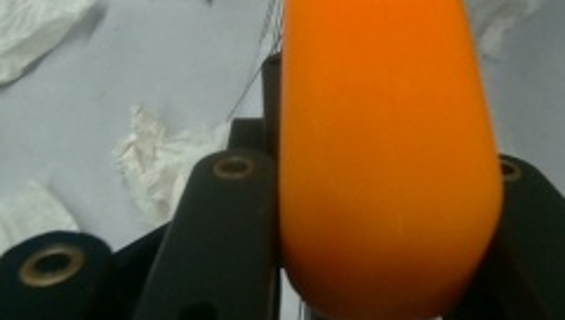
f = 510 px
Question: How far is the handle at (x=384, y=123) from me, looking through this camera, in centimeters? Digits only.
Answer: 6.8

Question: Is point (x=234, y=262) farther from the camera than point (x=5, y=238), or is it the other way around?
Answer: point (x=5, y=238)

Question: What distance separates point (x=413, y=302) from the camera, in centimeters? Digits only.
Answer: 6.6

